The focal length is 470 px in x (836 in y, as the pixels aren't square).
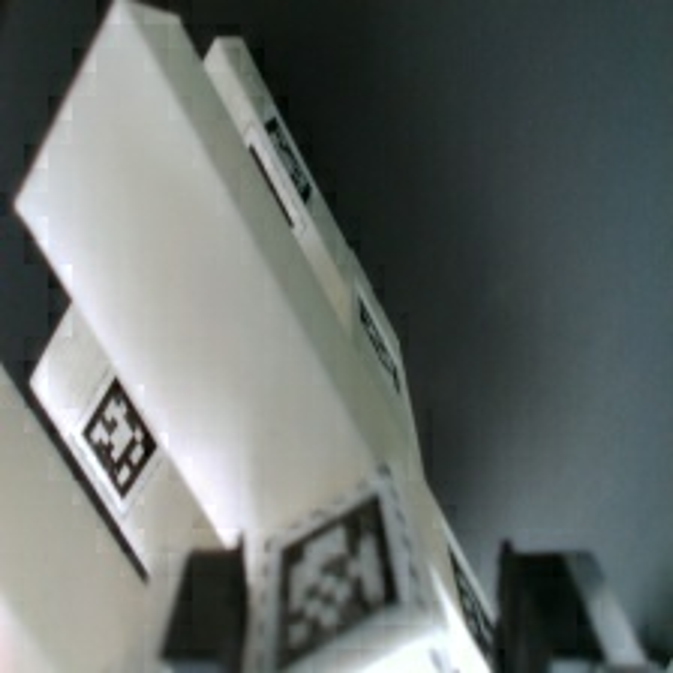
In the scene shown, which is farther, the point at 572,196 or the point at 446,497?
the point at 446,497

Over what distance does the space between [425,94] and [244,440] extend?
4.72 inches

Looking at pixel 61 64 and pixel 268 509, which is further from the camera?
pixel 61 64

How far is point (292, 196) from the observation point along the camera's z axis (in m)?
0.15

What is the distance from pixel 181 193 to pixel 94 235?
0.65 inches

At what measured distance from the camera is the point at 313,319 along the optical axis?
9.7 cm

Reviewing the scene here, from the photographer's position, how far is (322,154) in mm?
184

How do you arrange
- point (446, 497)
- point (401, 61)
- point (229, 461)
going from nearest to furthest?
1. point (229, 461)
2. point (401, 61)
3. point (446, 497)

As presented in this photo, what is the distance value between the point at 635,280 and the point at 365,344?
0.405ft

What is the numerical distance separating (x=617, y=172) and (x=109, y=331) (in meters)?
0.18

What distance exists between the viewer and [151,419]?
91 millimetres

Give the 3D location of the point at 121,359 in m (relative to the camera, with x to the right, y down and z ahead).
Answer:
(-0.041, 0.003, 0.089)

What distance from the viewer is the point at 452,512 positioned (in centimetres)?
20.7

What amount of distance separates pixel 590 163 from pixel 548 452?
0.224 ft

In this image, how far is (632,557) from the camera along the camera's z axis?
0.21m

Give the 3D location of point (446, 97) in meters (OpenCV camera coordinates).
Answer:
(0.040, -0.050, 0.180)

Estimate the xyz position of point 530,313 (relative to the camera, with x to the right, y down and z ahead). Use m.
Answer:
(0.077, -0.004, 0.193)

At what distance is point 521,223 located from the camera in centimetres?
18.7

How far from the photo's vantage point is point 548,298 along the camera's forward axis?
19.2cm

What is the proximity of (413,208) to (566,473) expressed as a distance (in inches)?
3.66

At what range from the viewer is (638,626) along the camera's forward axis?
0.21 metres

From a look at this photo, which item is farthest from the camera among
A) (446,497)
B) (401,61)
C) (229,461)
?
(446,497)

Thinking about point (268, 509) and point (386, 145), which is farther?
point (386, 145)
